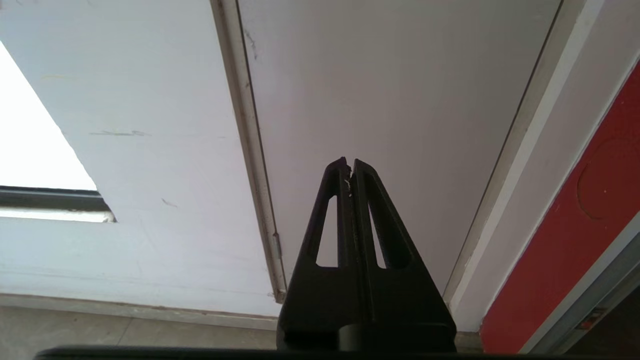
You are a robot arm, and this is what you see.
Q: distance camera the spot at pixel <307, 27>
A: 550 mm
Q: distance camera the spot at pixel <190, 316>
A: 1175 mm
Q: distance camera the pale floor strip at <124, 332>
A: 1195 mm
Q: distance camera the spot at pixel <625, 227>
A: 500 mm
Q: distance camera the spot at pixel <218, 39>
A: 550 mm
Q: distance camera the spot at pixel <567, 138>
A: 589 mm
